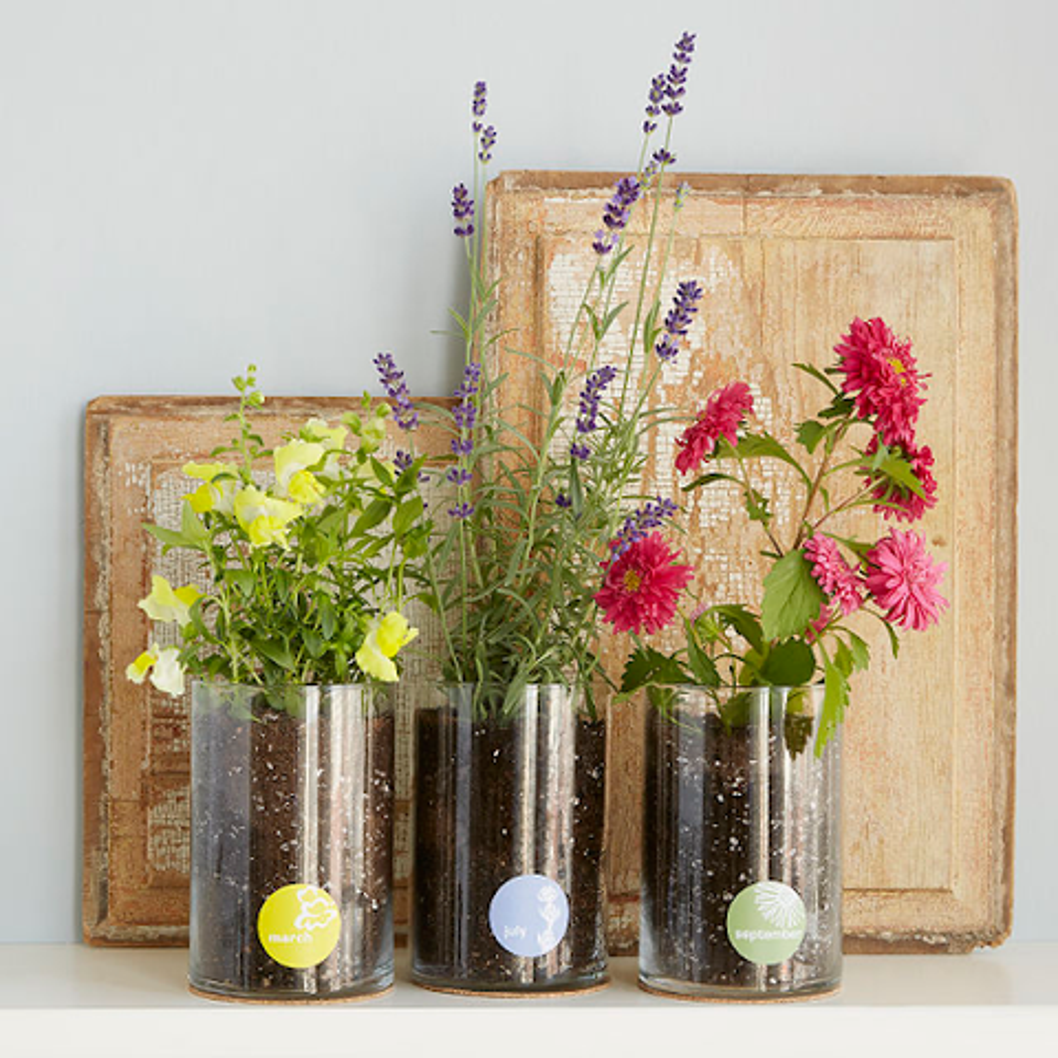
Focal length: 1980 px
Q1. Need to know how long the pink flower located at <882, 380> is before moving on.
A1. 6.9 cm

Q2. How wide do my fingers need to spread to hold the clear glass cylinder vase located at <292, 843>?
A2. 10.0 cm

Q3. Which is the far one, the weathered wood board located at <973, 523> or the clear glass cylinder vase located at <292, 843>?
A3. the weathered wood board

